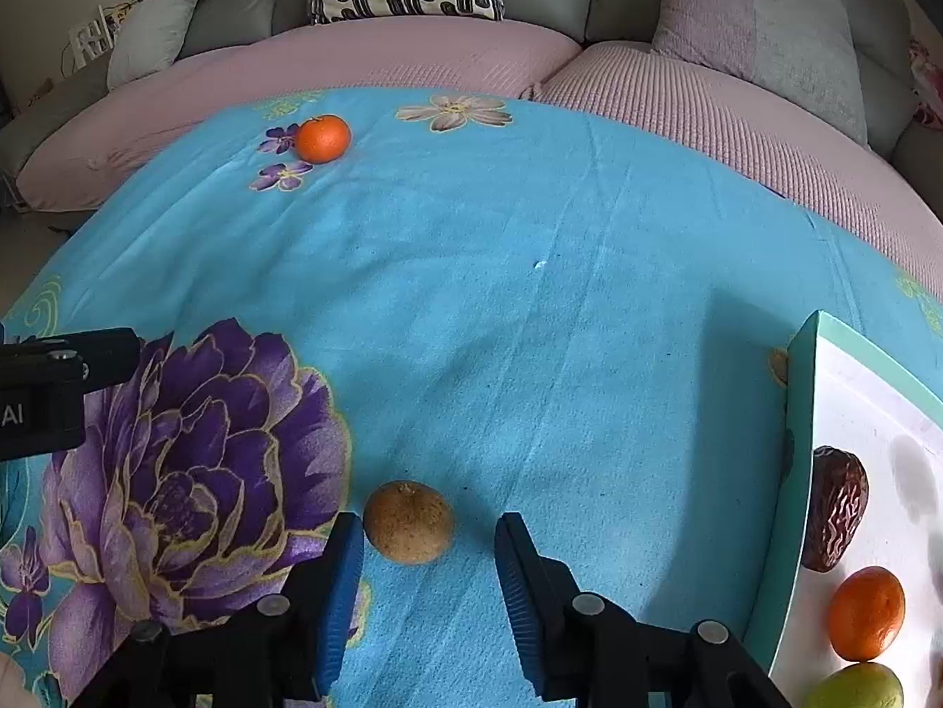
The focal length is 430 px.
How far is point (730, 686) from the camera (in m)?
0.050
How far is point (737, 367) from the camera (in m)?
0.154
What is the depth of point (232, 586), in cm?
13.2
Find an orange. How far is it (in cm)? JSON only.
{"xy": [323, 138], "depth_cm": 24.0}
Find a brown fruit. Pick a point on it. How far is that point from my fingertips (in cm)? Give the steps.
Where the fingertips would meet: pixel (428, 533), depth ≈ 12.9 cm
Brown fruit: pixel (409, 522), depth ≈ 12.0 cm
Forward = object depth − fingertip depth = 12.0 − 12.9 = -0.9 cm
Right of the fingertips ≈ -0.5 cm
Down from the fingertips ≈ -0.6 cm
Straight-line distance = √(forward² + right² + down²) = √((-0.9)² + (-0.5)² + (-0.6)²) = 1.2 cm
